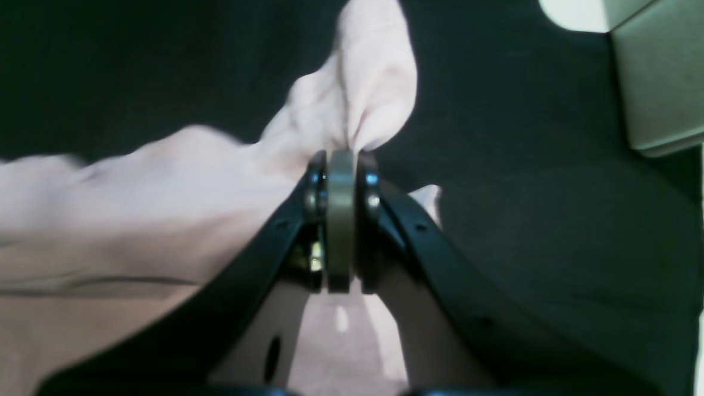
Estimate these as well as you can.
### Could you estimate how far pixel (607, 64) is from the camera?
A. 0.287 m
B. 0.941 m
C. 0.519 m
A.

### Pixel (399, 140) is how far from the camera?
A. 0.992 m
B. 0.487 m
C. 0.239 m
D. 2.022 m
C.

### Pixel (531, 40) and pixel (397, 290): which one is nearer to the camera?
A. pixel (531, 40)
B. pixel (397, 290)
B.

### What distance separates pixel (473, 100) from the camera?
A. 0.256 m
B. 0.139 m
A.

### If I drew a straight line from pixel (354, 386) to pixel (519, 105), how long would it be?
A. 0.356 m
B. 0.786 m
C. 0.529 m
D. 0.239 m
D.

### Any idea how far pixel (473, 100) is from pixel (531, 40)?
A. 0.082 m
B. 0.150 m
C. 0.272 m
A.

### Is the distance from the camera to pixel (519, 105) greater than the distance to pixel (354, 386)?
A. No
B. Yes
B.

